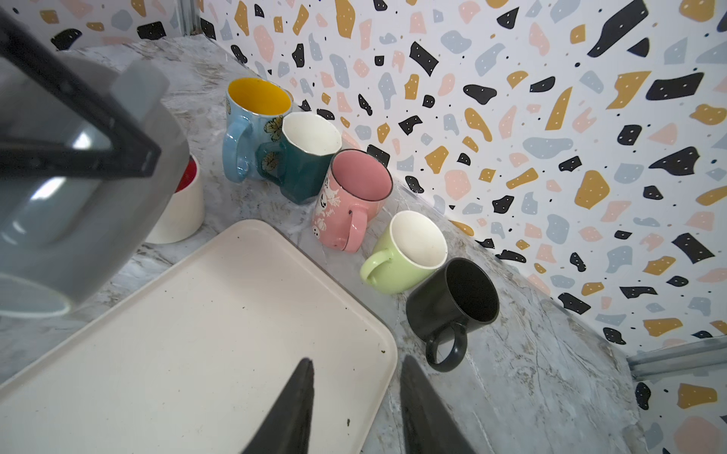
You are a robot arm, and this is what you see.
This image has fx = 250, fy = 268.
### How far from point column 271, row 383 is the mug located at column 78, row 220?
8.9 inches

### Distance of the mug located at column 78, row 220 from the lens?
4.1 inches

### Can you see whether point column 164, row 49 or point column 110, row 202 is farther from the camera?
Point column 164, row 49

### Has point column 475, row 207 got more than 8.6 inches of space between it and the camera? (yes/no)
Yes

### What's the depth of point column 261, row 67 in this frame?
23.3 inches

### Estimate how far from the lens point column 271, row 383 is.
10.5 inches

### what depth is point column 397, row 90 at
18.8 inches

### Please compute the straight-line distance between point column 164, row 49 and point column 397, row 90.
18.5 inches

